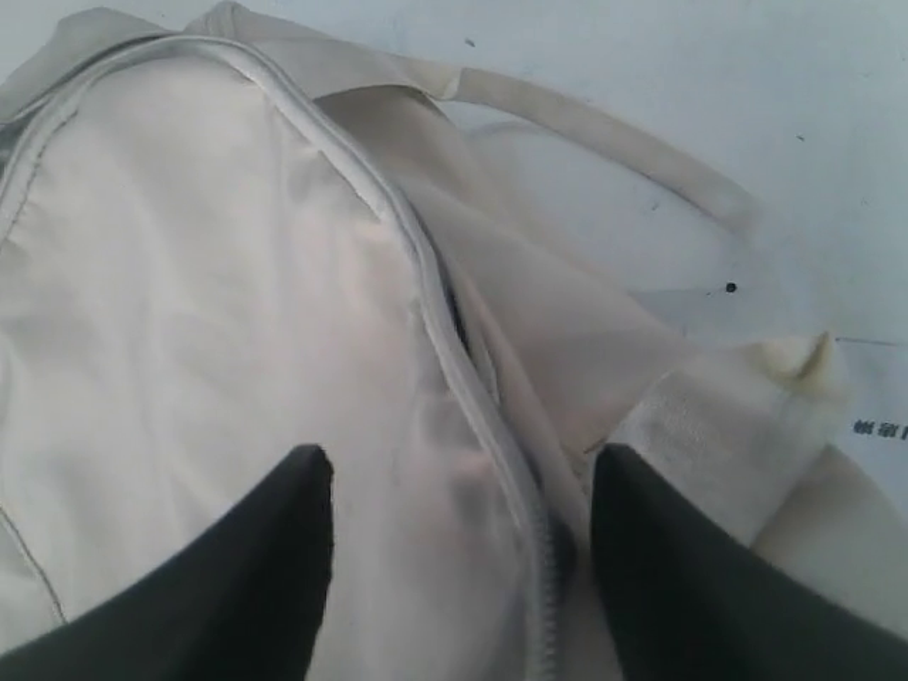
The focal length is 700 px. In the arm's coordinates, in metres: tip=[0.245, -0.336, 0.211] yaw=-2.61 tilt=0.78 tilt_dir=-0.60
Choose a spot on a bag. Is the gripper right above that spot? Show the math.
Bag: at (263, 256)
Where the gripper would land: (643, 529)
Error right in the image: about -0.105 m
Error up in the image: about 0.091 m
Image right, in the arm's axes = (cos(yaw), sin(yaw)) = (cos(-2.61), sin(-2.61)) = (-0.862, -0.507)
Image up, in the arm's axes = (-sin(yaw), cos(yaw)) = (0.507, -0.862)
Move = error right * image right + error up * image up = -0.105 * (-0.862, -0.507) + 0.091 * (0.507, -0.862) = (0.137, -0.025) m
Target = tip + move = (0.245, -0.336) + (0.137, -0.025) = (0.382, -0.361) m
Length of the move = sqrt(0.137^2 + (-0.025)^2) = 0.139 m
Lined up (within 0.02 m)? 0.139 >= 0.02, so no
